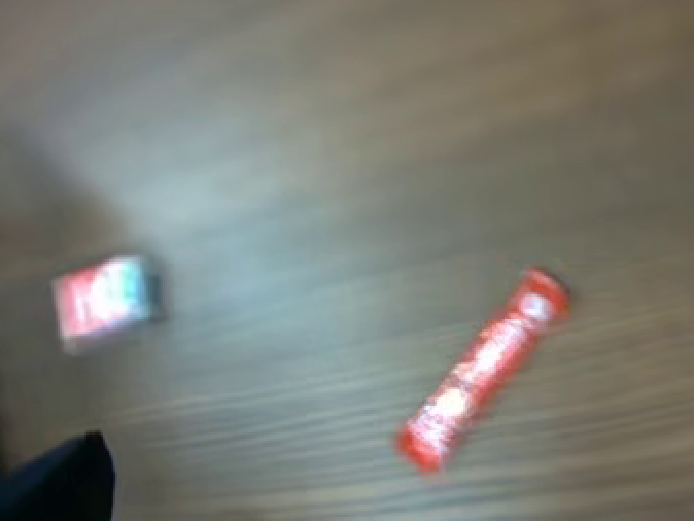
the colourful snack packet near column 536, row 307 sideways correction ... 6.7 centimetres right.
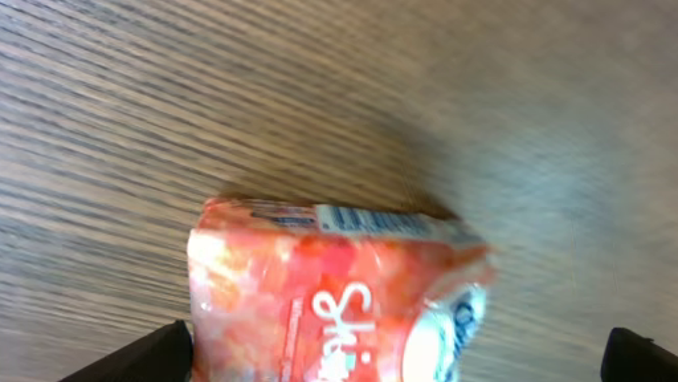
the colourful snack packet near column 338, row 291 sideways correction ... 1.3 centimetres left.
